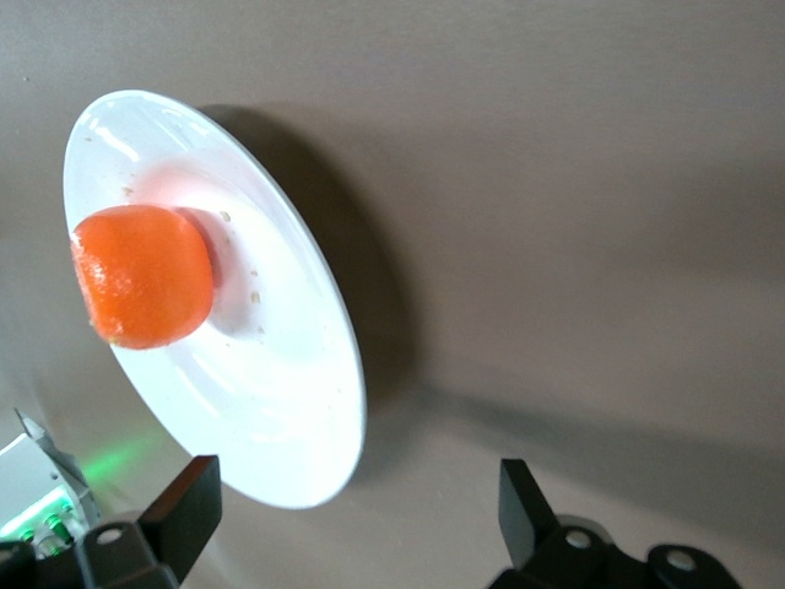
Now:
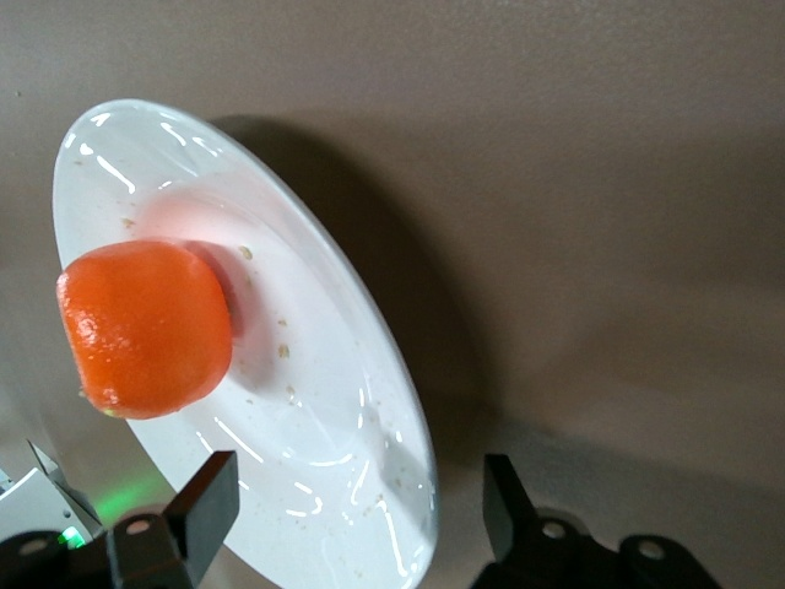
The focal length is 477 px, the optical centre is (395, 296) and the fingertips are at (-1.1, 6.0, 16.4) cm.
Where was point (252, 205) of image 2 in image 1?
[232, 177]
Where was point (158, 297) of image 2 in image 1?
[155, 247]
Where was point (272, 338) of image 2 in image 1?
[246, 286]
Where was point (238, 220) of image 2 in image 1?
[220, 188]
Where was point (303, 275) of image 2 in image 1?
[270, 233]
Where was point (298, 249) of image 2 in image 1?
[270, 215]
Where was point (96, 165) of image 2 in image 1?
[103, 141]
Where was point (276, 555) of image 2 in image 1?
[247, 470]
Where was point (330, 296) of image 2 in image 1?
[294, 254]
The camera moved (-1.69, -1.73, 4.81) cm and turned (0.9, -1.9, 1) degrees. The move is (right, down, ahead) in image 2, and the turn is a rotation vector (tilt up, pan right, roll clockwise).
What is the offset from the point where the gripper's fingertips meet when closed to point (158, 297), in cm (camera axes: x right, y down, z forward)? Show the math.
Same point in image 1: (155, 247)
Lens distortion: small
Corrected for the turn = (155, 247) rotated by (-0.9, 1.9, -1) degrees = (174, 259)
Shift in y = 259 - 297 = -38 px
Pixels from centre = 259 - 296 = -37 px
Depth = (focal length * move down - pixels from centre * move ahead) / shift = (477 * (-1.73) - (-37) * 4.81) / (-38) = (-825.21 - (-177.97)) / (-38) = -647.24 / (-38) = 17.0 cm
Right of the camera = (x - centre x) * depth / focal length = (158 - 395) * 17.0 / 477 = -8.4 cm
Down from the camera = (y - centre y) * depth / focal length = (297 - 296) * 17.0 / 477 = 0.0 cm
From the fingertips = (right, down, depth) - fingertips = (-8.4, 0.0, 17.0) - (-1.1, 6.0, 16.4) = (-7.3, -6.0, 0.6) cm
Between the fingers? no
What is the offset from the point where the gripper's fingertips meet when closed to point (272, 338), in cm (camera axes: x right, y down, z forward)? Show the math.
Same point in image 1: (246, 286)
Lens distortion: small
Corrected for the turn = (246, 286) rotated by (-0.9, 1.9, -1) degrees = (263, 296)
Shift in y = 296 - 338 = -42 px
Pixels from centre = 296 - 296 = 0 px
Depth = (focal length * move down - pixels from centre * move ahead) / shift = (477 * (-1.73) - 0 * 4.81) / (-42) = (-825.21 - 0) / (-42) = -825.21 / (-42) = 19.6 cm
Right of the camera = (x - centre x) * depth / focal length = (272 - 395) * 19.6 / 477 = -5.1 cm
Down from the camera = (y - centre y) * depth / focal length = (338 - 296) * 19.6 / 477 = 1.7 cm
From the fingertips = (right, down, depth) - fingertips = (-5.1, 1.7, 19.6) - (-1.1, 6.0, 16.4) = (-4.0, -4.3, 3.2) cm
Between the fingers? no
